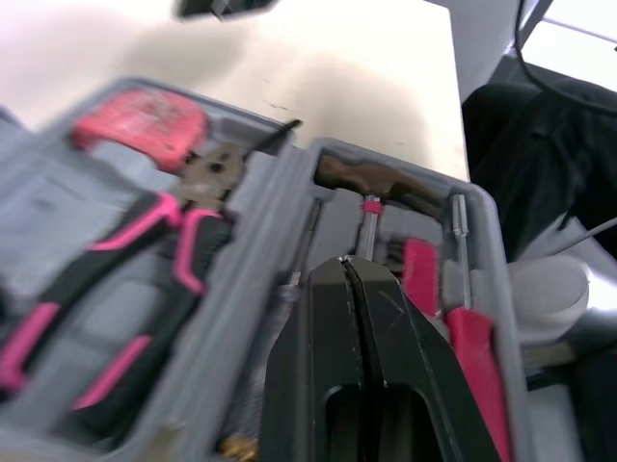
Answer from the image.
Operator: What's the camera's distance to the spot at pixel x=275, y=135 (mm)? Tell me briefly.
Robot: Along the camera's viewing axis, the spot at pixel x=275, y=135 is 221 millimeters out.
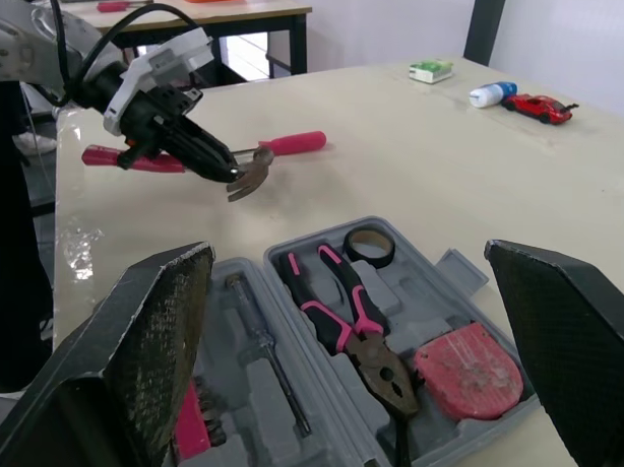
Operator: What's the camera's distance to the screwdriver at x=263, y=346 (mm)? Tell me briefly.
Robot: Along the camera's viewing axis, the screwdriver at x=263, y=346 is 270 millimeters out.
